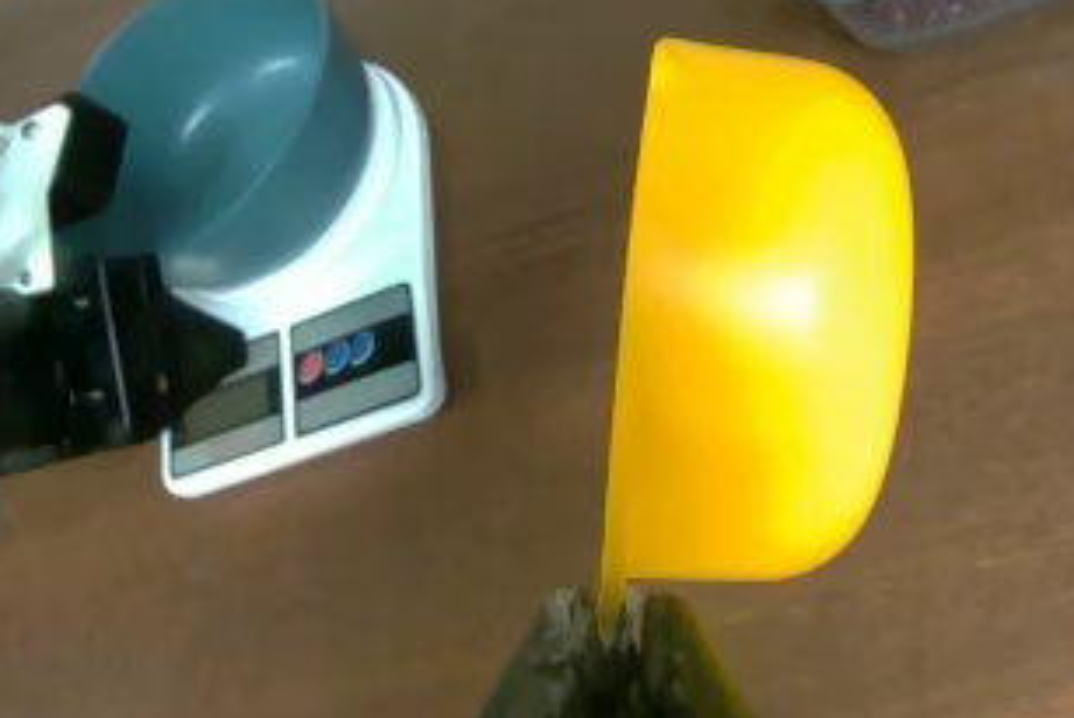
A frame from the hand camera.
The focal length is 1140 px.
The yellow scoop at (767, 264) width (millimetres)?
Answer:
about 25 millimetres
